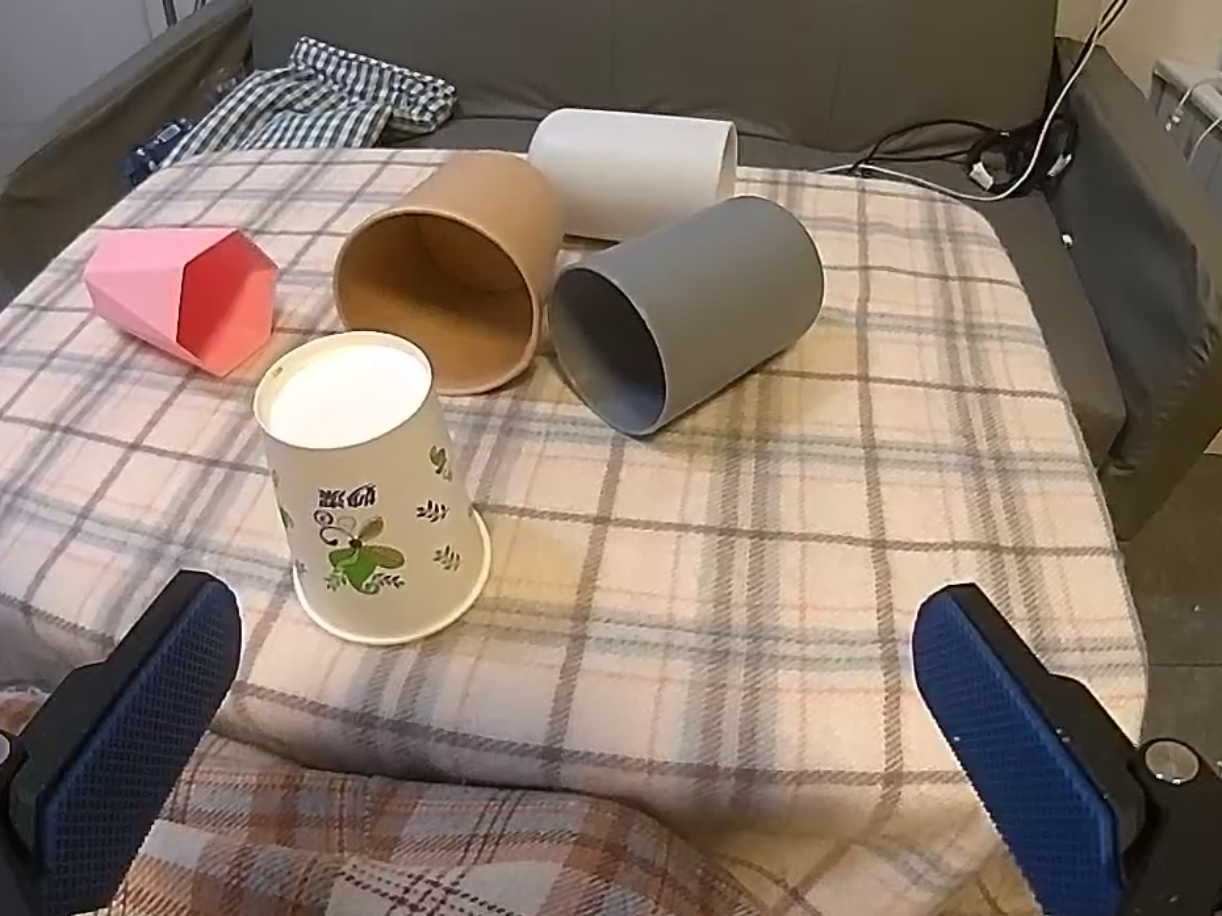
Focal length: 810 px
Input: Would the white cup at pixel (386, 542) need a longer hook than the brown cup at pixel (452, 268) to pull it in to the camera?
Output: No.
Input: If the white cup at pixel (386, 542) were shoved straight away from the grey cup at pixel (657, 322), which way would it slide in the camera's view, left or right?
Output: Left.
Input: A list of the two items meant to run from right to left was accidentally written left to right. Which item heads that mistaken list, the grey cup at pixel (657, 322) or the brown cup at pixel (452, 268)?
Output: The brown cup.
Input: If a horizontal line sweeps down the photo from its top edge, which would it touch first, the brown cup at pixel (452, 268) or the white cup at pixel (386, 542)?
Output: The brown cup.
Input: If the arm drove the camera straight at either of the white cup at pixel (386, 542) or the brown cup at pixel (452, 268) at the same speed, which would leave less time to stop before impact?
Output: The white cup.
